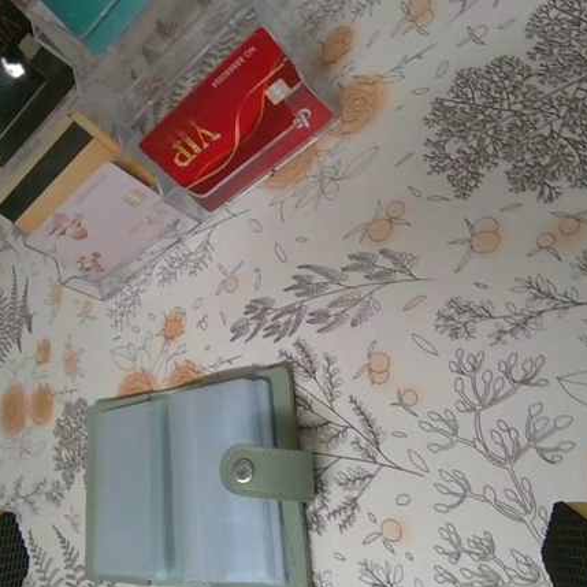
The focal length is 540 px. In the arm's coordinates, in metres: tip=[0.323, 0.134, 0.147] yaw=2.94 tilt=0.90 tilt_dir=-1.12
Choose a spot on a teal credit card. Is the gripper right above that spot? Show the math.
Teal credit card: at (99, 21)
Where the gripper would land: (500, 489)
Gap right in the image ≈ -0.140 m
Gap up in the image ≈ 0.221 m
Image right, in the arm's axes = (cos(yaw), sin(yaw)) = (cos(2.94), sin(2.94)) = (-0.980, 0.200)
Image up, in the arm's axes = (-sin(yaw), cos(yaw)) = (-0.200, -0.980)
Move = gap right × image right + gap up × image up = -0.140 × (-0.980, 0.200) + 0.221 × (-0.200, -0.980) = (0.093, -0.245) m
New position = tip + move = (0.323, 0.134) + (0.093, -0.245) = (0.416, -0.111) m
Length of the move = √(0.093² + (-0.245)²) = 0.262 m
Lined up (within 0.02 m)? 0.262 ≥ 0.02, so no
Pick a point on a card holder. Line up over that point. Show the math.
Card holder: at (181, 516)
Where the gripper would land: (500, 489)
Gap right in the image ≈ -0.156 m
Gap up in the image ≈ -0.017 m
Image right, in the arm's axes = (cos(yaw), sin(yaw)) = (cos(2.94), sin(2.94)) = (-0.980, 0.200)
Image up, in the arm's axes = (-sin(yaw), cos(yaw)) = (-0.200, -0.980)
Move = gap right × image right + gap up × image up = -0.156 × (-0.980, 0.200) + (-0.017) × (-0.200, -0.980) = (0.156, -0.015) m
New position = tip + move = (0.323, 0.134) + (0.156, -0.015) = (0.479, 0.119) m
Length of the move = √(0.156² + (-0.015)²) = 0.157 m
Lined up before moving (within 0.02 m)? 0.157 ≥ 0.02, so no
